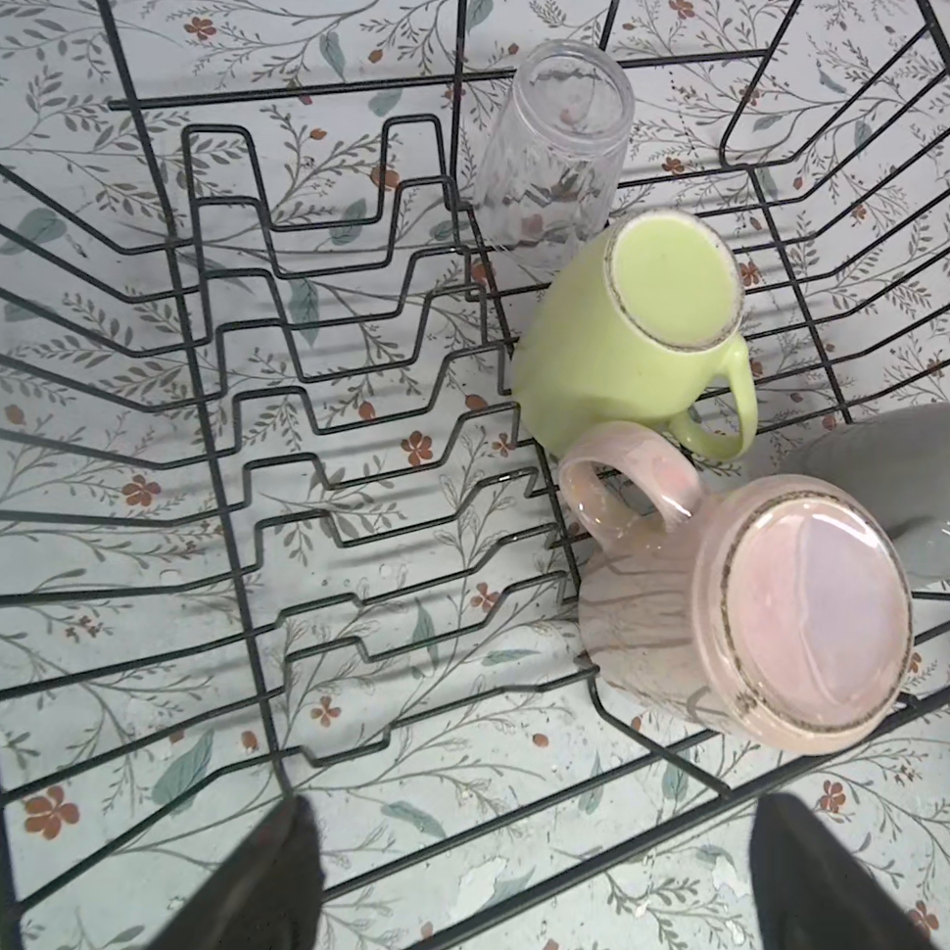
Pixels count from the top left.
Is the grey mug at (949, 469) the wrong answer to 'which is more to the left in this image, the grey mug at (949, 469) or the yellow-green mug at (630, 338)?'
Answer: Yes.
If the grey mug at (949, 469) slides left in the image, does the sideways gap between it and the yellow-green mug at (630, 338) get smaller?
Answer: Yes.
